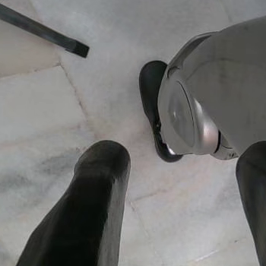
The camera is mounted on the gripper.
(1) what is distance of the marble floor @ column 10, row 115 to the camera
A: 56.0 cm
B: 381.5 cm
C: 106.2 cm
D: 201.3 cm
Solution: A: 56.0 cm
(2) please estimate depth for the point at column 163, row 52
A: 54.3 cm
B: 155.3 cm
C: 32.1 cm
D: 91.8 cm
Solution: A: 54.3 cm
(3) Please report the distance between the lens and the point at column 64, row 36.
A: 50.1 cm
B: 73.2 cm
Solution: A: 50.1 cm
